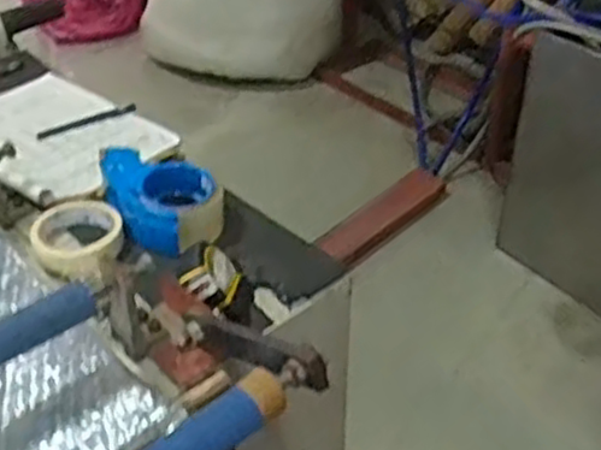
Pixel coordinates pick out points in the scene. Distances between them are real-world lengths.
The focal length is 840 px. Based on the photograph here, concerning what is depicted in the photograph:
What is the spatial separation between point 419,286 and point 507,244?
0.24m

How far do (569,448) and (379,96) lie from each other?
58.59 inches

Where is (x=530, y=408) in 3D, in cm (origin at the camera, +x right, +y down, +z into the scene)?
(40.8, 32.6, 149.9)

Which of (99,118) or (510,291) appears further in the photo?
(510,291)

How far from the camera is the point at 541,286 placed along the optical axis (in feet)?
6.72

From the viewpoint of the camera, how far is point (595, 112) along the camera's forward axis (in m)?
1.66

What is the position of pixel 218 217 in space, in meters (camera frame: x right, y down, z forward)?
(-0.088, -0.008, 0.905)

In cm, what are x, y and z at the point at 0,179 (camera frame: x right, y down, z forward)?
(-32.9, -5.0, 92.3)

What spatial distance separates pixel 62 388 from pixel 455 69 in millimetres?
2352

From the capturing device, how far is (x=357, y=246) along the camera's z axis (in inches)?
83.29

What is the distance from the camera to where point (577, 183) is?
180.0 centimetres

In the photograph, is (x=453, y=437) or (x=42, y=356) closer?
(x=42, y=356)

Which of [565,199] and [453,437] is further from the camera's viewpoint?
[565,199]

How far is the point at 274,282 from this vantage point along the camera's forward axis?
0.87m

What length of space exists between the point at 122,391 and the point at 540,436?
3.092 ft

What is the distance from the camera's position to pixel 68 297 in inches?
27.42

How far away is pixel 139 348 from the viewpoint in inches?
30.61

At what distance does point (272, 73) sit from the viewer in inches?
106.77

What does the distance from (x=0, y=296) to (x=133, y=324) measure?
0.507 feet

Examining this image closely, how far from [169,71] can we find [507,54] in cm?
121.6

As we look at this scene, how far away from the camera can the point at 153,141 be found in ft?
3.46

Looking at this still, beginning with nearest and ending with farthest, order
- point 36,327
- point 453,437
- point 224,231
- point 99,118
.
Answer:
point 36,327, point 224,231, point 99,118, point 453,437

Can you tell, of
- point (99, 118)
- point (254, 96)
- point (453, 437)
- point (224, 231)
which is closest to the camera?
point (224, 231)
